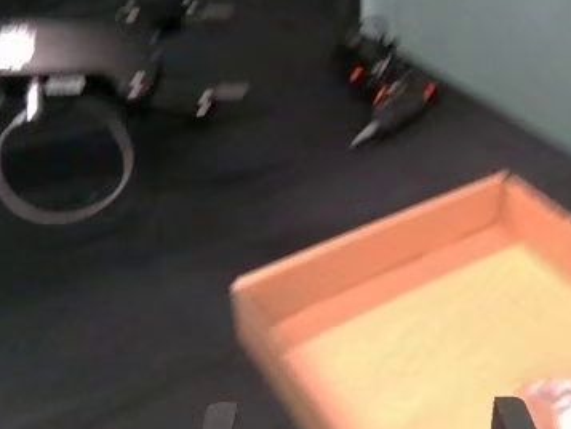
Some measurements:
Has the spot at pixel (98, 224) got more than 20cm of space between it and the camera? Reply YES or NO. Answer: YES.
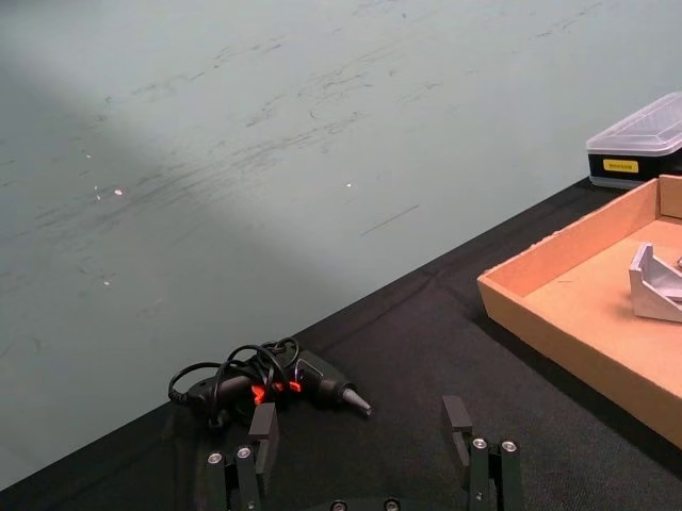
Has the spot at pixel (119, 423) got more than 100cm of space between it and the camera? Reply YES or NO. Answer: NO.
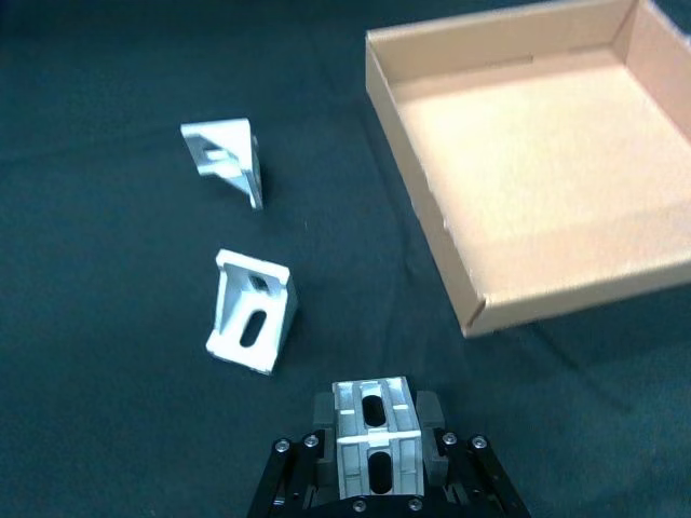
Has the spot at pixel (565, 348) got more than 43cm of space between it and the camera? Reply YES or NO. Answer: NO.
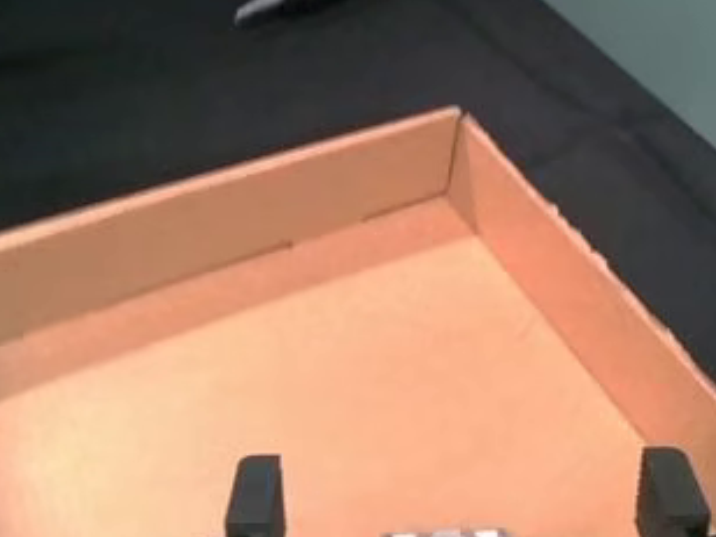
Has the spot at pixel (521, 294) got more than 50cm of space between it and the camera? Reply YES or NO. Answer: NO.
